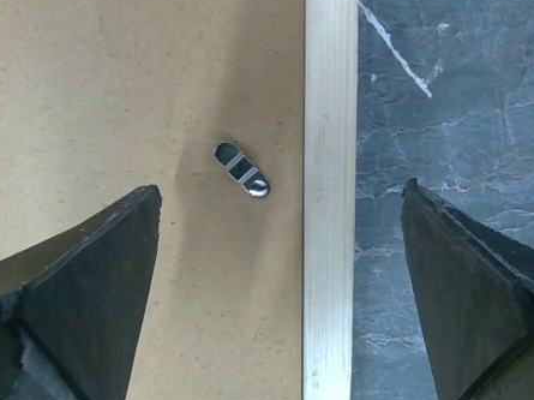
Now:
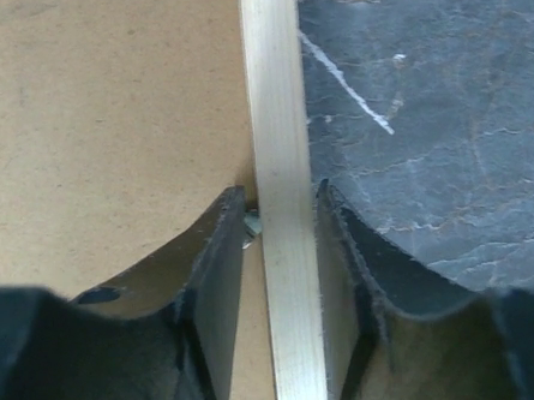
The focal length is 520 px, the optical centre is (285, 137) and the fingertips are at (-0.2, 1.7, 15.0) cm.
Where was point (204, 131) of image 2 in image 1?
[262, 71]
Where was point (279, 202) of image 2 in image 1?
[325, 145]
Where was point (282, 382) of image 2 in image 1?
[311, 315]
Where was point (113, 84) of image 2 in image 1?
[184, 21]
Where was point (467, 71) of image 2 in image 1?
[504, 45]
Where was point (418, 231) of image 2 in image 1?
[447, 191]
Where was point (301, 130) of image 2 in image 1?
[353, 83]
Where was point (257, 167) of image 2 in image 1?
[307, 111]
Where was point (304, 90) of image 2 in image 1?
[357, 46]
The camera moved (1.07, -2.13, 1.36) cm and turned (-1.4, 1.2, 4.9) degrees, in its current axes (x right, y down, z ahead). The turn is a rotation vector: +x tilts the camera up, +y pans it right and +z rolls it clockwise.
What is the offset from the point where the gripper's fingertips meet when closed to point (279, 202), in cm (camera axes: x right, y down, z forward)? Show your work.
Same point in image 1: (325, 145)
Lens distortion: small
Corrected for the turn = (325, 145) rotated by (1.4, -1.2, -4.9) degrees = (314, 129)
Shift in y = 129 - 202 = -73 px
Pixels from centre = 129 - 137 = -8 px
Depth = (focal length * move down - pixels from centre * move ahead) / shift = (520 * (-2.13) - (-8) * 1.36) / (-73) = (-1107.6 - (-10.88)) / (-73) = -1096.72 / (-73) = 15.0 cm
Right of the camera = (x - centre x) * depth / focal length = (279 - 285) * 15.0 / 520 = -0.2 cm
Down from the camera = (y - centre y) * depth / focal length = (202 - 137) * 15.0 / 520 = 1.9 cm
From the fingertips = (right, down, depth) - fingertips = (-0.2, 1.9, 15.0) - (-0.2, 1.7, 15.0) = (0.0, 0.2, 0.0) cm
Between the fingers? yes
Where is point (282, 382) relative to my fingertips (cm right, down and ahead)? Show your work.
Same point in image 1: (311, 315)
Lens distortion: small
Corrected for the turn = (311, 315) rotated by (1.4, -1.2, -4.9) degrees = (314, 298)
Shift in y = 298 - 382 = -84 px
Pixels from centre = 298 - 137 = 161 px
Depth = (focal length * move down - pixels from centre * move ahead) / shift = (520 * (-2.13) - 161 * 1.36) / (-84) = (-1107.6 - 218.96) / (-84) = -1326.56 / (-84) = 15.8 cm
Right of the camera = (x - centre x) * depth / focal length = (282 - 285) * 15.8 / 520 = -0.1 cm
Down from the camera = (y - centre y) * depth / focal length = (382 - 137) * 15.8 / 520 = 7.4 cm
From the fingertips = (right, down, depth) - fingertips = (-0.1, 7.4, 15.8) - (-0.2, 1.7, 15.0) = (0.1, 5.7, 0.8) cm
Between the fingers? no
